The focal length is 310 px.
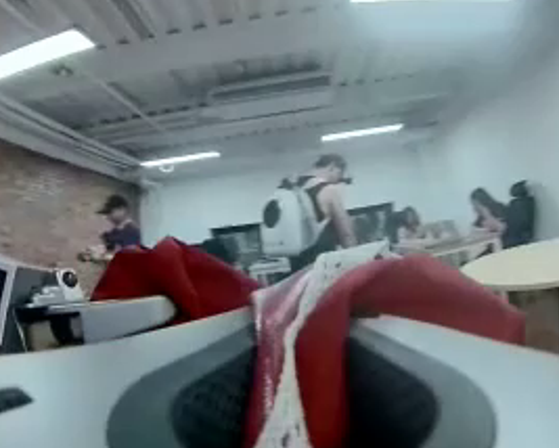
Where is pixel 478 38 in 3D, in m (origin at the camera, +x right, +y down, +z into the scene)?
(2.354, -2.086, 2.844)

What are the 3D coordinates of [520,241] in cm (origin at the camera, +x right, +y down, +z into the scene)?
(252.0, 30.7, 286.8)

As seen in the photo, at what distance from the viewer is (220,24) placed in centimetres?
237.7

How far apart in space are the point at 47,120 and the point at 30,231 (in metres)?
1.331

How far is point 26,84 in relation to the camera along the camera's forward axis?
2.543 meters

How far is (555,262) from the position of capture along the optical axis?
3.935 ft

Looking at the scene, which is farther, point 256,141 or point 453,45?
point 256,141

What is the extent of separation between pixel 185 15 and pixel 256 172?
2967 millimetres

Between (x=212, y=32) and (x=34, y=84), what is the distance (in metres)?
1.927

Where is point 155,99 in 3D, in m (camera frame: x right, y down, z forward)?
(-1.601, -1.514, 3.678)

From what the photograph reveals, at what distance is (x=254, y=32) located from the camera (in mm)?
2364

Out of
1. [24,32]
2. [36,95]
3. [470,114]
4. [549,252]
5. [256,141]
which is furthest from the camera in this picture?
[256,141]

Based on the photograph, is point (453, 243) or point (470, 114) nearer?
point (453, 243)

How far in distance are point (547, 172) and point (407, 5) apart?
7.307ft

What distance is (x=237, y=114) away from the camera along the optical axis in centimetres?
362.8

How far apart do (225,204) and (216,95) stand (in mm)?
2149

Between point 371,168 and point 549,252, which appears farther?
point 371,168

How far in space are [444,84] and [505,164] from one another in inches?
56.91

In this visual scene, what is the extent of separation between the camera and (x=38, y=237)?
3476 mm

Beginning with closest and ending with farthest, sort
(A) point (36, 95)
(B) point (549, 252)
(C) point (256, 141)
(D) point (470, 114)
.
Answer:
(B) point (549, 252), (A) point (36, 95), (D) point (470, 114), (C) point (256, 141)

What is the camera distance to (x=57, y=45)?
153.0 centimetres

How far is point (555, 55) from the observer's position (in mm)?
1952

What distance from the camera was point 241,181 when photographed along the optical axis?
5042 mm
